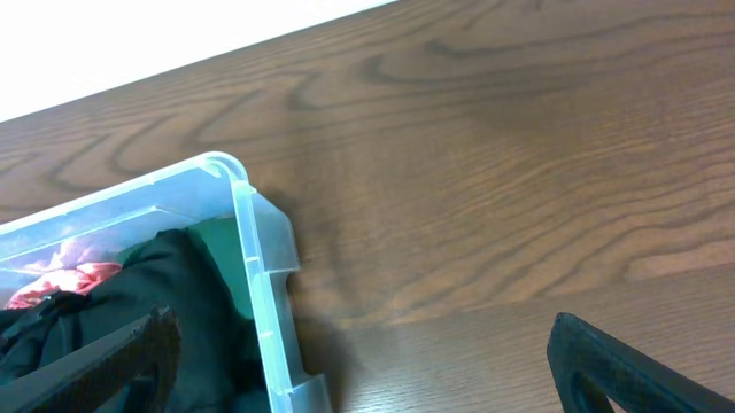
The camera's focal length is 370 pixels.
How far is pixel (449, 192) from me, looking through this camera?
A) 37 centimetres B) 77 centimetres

A) 37 centimetres

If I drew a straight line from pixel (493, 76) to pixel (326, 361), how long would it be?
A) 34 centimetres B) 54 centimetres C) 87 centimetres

A) 34 centimetres

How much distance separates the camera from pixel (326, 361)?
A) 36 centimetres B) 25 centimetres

A) 36 centimetres

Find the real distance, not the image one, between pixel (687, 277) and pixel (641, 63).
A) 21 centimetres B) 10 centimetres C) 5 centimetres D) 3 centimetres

A) 21 centimetres

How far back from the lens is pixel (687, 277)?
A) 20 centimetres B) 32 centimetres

B) 32 centimetres

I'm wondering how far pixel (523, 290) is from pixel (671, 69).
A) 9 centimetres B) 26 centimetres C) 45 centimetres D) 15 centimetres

B) 26 centimetres

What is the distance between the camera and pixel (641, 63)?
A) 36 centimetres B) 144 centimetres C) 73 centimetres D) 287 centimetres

A) 36 centimetres

